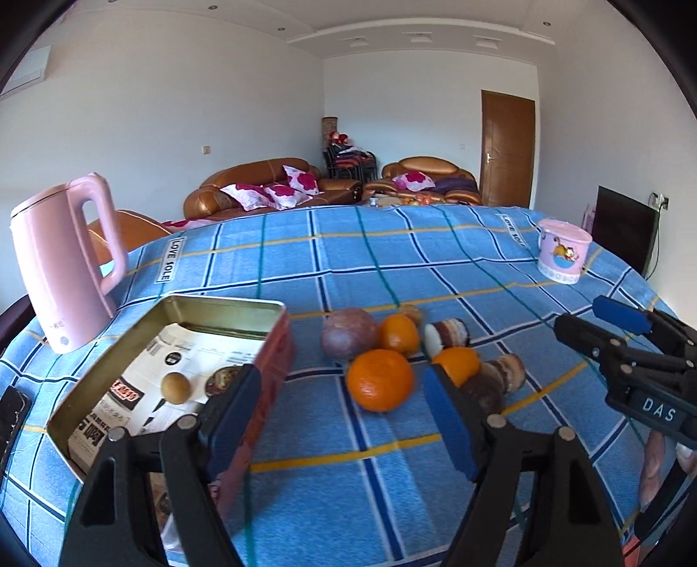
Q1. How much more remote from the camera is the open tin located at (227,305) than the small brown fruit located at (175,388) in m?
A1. About 0.065 meters

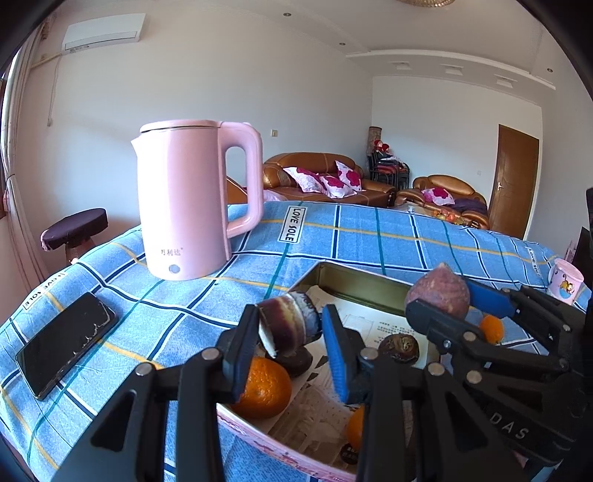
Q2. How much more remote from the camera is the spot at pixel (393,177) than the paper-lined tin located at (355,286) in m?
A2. About 3.156 meters

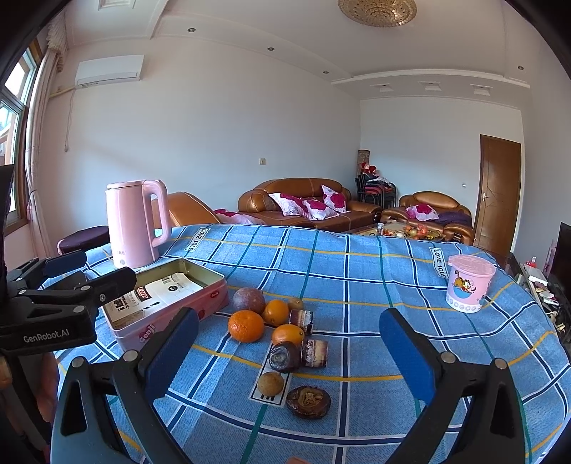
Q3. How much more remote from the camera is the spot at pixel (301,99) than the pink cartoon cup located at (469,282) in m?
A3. About 2.694 meters

